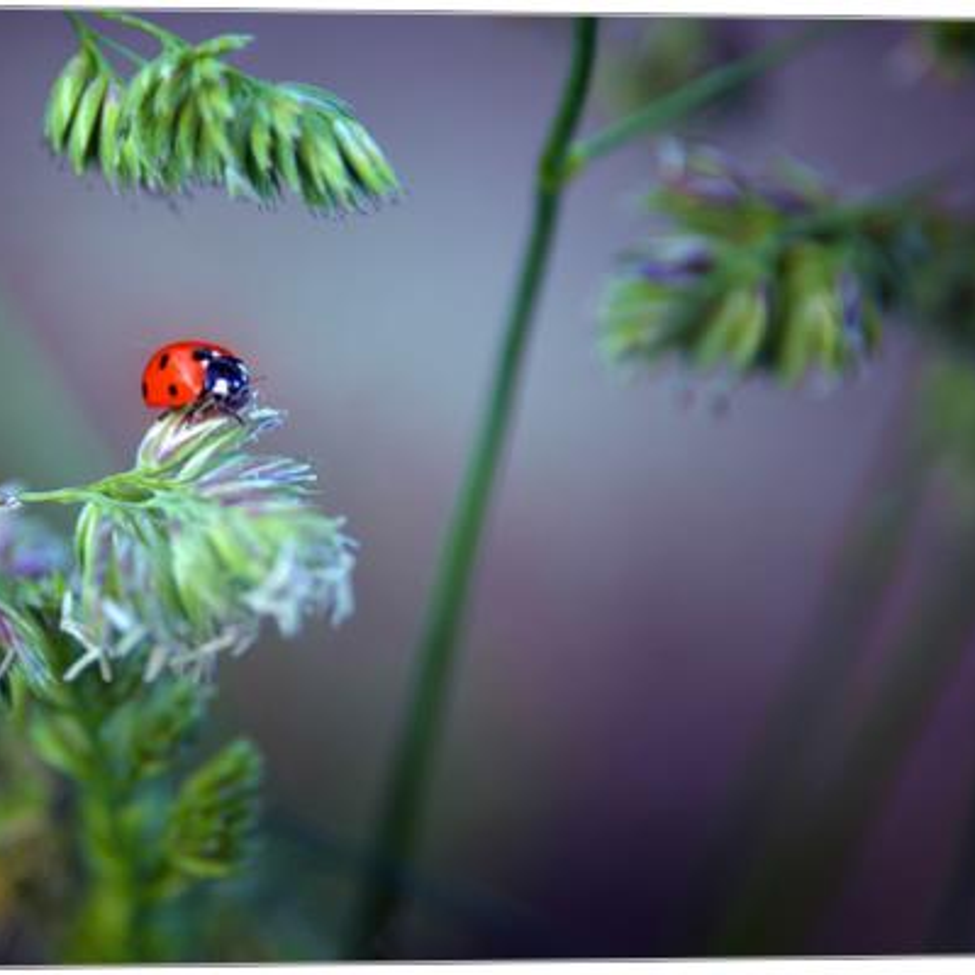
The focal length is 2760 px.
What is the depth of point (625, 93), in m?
0.220
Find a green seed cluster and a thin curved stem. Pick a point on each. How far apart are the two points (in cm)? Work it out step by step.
Green seed cluster: at (213, 130), depth ≈ 15.2 cm
Thin curved stem: at (469, 530), depth ≈ 17.8 cm
Difference across the image ≈ 2.7 cm
Depth difference = 17.8 - 15.2 = 2.6 cm
Distance = √(difference across the image² + depth difference²) = √(2.7² + 2.6²) = 3.7 cm
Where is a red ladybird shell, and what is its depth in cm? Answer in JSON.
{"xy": [179, 374], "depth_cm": 16.1}
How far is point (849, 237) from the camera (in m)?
0.184
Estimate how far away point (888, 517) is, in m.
0.240
